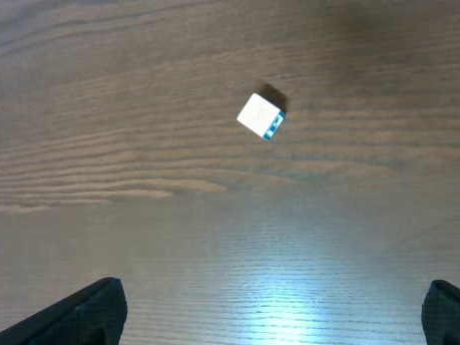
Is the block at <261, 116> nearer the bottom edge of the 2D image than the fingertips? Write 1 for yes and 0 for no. 0
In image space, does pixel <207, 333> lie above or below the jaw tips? below
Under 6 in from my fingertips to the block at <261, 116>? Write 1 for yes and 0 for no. 0
